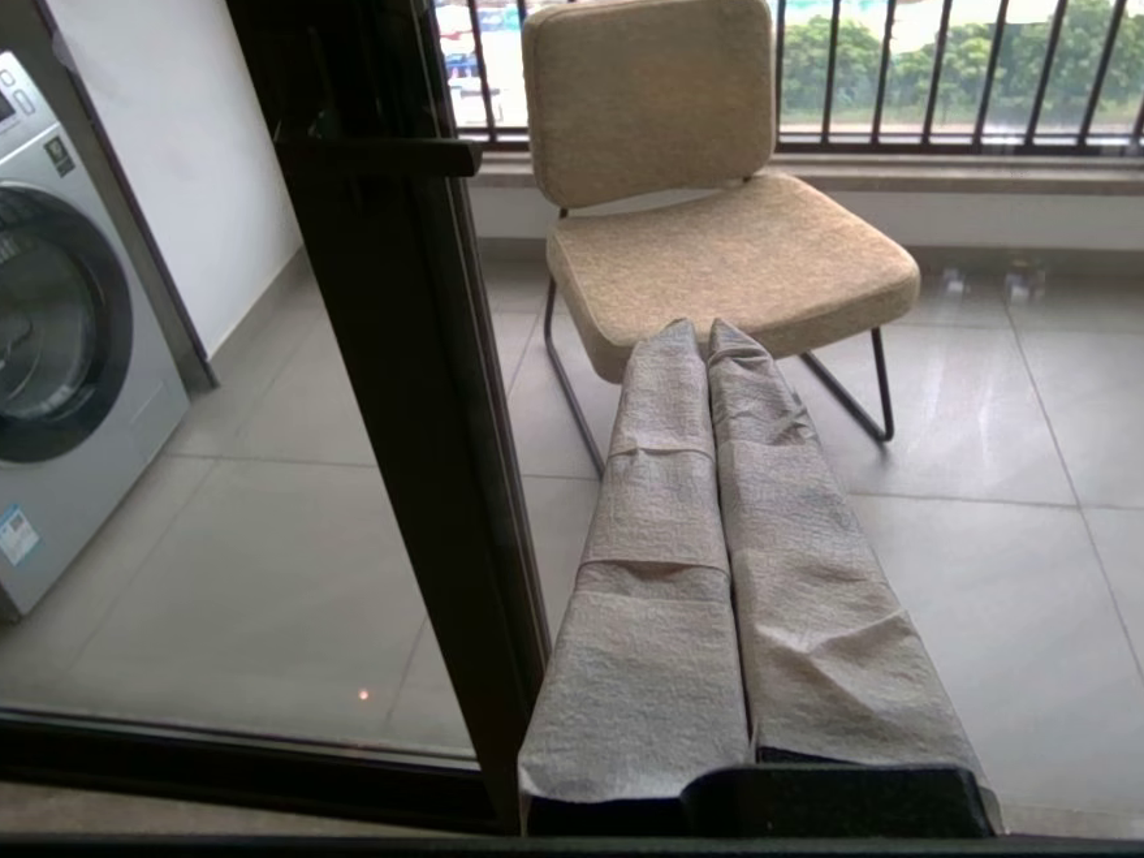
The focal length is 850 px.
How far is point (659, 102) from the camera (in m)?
1.63
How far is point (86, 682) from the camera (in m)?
1.40
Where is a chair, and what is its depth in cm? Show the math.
Position in the image: (707, 208)
Endpoints: (547, 246), (843, 205)
Apparent size = sqrt((843 - 547)**2 + (246 - 205)**2) = 299 px
True size ~ 58.7 cm
Distance from the camera = focal length * true size / apparent size = 850 * 58.7 / 299 = 166.9 cm
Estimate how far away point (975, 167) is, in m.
1.96
